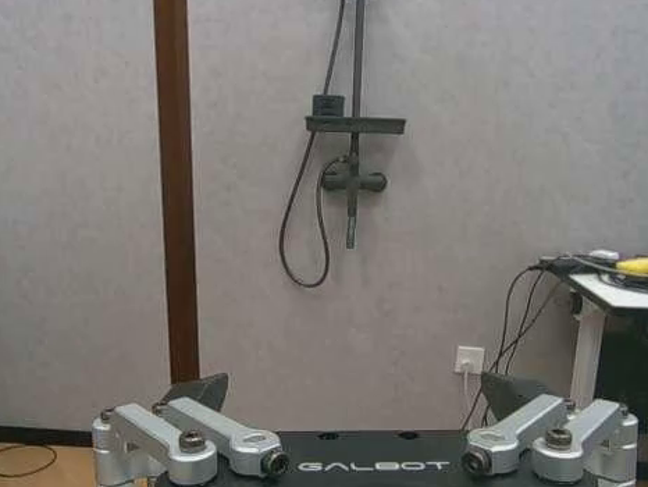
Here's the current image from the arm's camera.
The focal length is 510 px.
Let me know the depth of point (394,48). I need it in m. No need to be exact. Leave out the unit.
1.4
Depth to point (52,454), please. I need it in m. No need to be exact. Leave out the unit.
1.7
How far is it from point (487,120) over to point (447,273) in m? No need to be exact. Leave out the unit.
0.5
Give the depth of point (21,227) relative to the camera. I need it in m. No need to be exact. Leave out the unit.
1.5
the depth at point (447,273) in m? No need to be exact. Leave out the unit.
1.5
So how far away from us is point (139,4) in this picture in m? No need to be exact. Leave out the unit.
1.4
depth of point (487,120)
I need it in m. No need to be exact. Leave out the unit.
1.4
